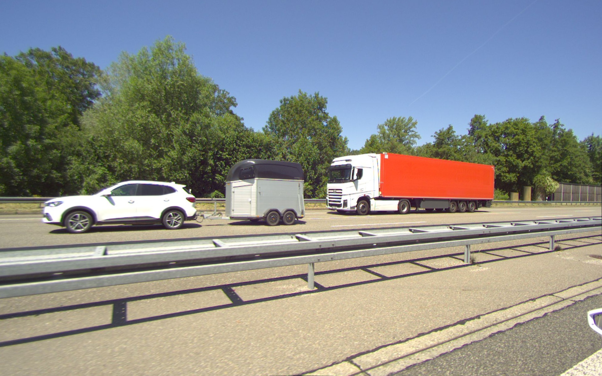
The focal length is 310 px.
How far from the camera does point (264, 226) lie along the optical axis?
11.5 meters

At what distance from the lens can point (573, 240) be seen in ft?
32.4

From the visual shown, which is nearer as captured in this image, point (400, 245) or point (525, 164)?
point (400, 245)

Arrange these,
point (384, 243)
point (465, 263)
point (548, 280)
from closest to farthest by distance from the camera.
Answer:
point (384, 243), point (548, 280), point (465, 263)

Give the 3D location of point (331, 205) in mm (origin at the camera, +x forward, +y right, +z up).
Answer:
(14356, 1306, -655)

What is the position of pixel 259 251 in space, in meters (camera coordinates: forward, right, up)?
(3.85, -0.54, -0.73)

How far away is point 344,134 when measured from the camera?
184 feet

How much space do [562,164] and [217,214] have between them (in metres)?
75.7

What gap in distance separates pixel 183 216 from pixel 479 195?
25240 mm

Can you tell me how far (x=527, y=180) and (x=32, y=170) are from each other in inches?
2669

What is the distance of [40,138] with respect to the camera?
18.9m

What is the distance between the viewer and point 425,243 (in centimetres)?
548

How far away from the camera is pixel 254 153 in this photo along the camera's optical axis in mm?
25551

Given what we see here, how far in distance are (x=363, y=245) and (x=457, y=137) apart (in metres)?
54.5

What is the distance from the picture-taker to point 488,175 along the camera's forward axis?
27421 mm

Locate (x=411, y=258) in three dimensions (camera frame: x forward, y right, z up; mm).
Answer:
(6598, 2317, -1411)

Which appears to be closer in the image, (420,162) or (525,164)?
(420,162)

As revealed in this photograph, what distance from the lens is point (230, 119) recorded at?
26237mm

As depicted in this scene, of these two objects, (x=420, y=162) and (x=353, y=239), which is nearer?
(x=353, y=239)

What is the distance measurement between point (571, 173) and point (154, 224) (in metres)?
78.2

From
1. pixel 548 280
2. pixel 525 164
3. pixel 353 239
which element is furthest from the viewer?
pixel 525 164

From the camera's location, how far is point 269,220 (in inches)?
541

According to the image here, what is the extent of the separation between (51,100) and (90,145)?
6.47 meters
